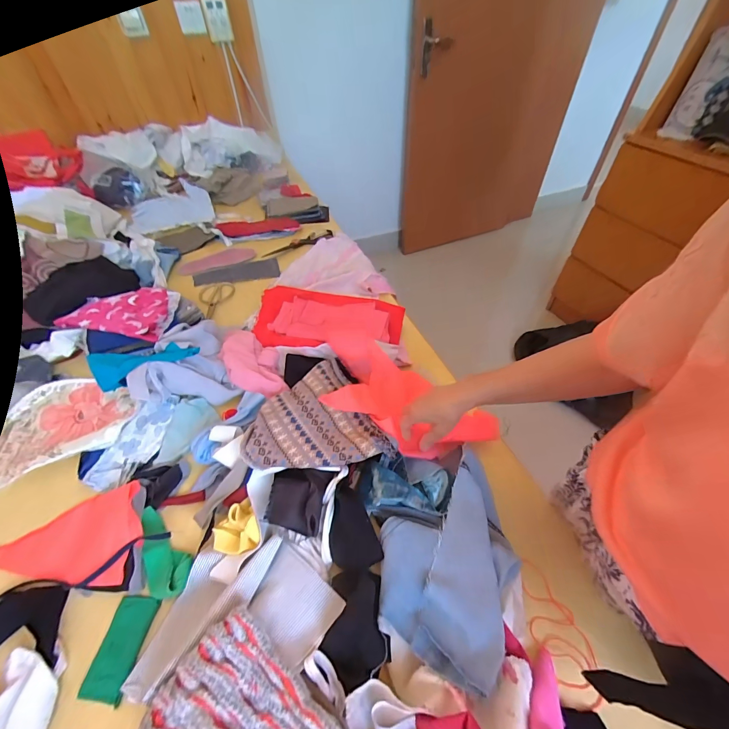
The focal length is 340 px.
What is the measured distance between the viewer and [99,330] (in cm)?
67.2

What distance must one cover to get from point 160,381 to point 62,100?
123.5cm

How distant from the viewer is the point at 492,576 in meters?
0.410

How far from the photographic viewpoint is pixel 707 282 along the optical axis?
0.674ft

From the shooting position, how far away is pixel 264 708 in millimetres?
336

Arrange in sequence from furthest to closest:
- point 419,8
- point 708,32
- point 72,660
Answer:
point 708,32 → point 419,8 → point 72,660

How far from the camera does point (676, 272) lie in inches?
9.26

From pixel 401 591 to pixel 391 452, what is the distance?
0.174 meters

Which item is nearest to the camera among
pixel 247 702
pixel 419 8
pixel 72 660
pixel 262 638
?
pixel 247 702

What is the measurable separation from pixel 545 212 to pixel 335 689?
220.2cm

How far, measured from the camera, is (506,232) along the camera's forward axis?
1.875 m

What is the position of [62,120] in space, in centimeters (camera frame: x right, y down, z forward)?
(-103.1, -83.4, 114.6)

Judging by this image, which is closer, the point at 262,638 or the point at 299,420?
the point at 262,638

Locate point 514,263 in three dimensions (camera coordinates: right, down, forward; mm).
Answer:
(913, -616, 2040)

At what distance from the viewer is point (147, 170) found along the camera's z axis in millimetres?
1162

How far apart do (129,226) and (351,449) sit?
1.010 m

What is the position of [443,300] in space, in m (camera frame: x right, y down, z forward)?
(0.488, -0.399, 2.085)

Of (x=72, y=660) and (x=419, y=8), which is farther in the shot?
(x=419, y=8)

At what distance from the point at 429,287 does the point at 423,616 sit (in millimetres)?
1804

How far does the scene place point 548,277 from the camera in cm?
221.8

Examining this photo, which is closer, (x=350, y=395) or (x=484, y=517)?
(x=484, y=517)

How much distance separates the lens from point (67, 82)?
1300 millimetres

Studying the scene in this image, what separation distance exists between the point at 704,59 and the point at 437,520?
1617 mm
